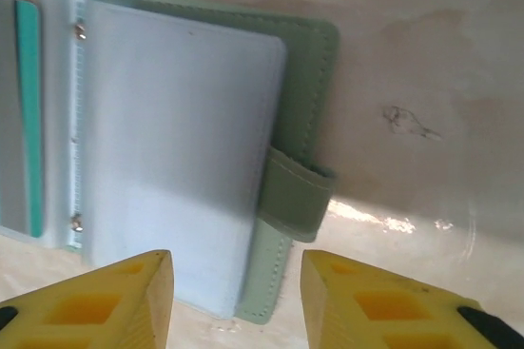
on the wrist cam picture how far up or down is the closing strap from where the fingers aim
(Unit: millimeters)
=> Should be 12 mm up.
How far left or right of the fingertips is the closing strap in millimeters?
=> 17 mm to the right or so.
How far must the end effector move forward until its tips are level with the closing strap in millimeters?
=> Around 16 mm to go.
